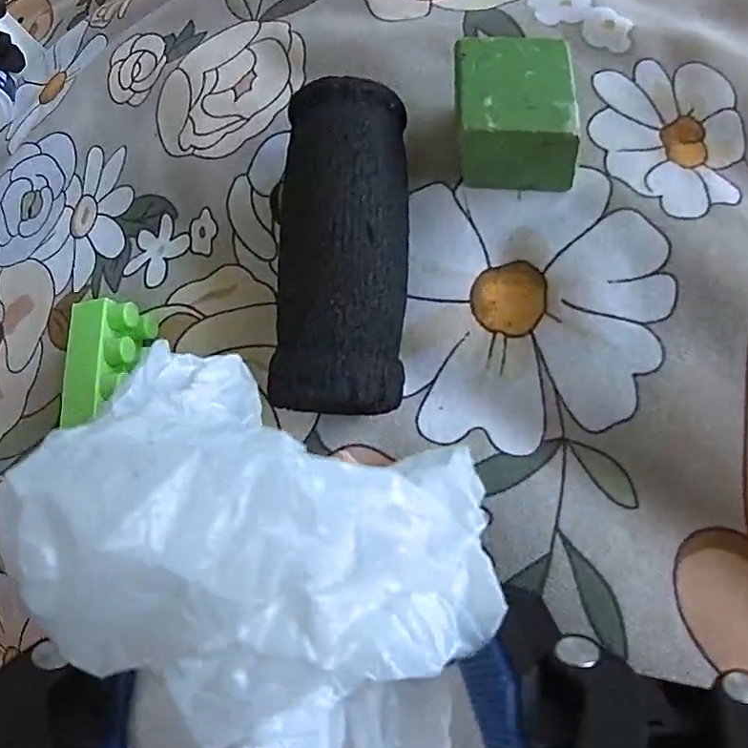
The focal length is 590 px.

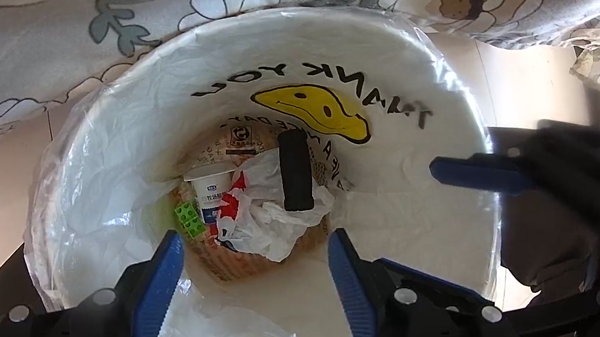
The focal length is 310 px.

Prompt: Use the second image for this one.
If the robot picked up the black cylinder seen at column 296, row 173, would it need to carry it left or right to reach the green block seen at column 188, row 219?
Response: left

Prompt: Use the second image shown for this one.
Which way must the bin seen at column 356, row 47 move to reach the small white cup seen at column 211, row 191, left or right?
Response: left

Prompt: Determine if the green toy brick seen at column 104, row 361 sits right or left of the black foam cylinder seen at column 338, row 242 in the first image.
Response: left

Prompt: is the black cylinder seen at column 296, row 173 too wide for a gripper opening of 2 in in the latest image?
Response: no

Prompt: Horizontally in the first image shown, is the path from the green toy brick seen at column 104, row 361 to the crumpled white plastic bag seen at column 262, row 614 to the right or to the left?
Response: right

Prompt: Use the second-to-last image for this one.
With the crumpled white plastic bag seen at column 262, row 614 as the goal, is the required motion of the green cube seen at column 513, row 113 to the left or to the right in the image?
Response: left

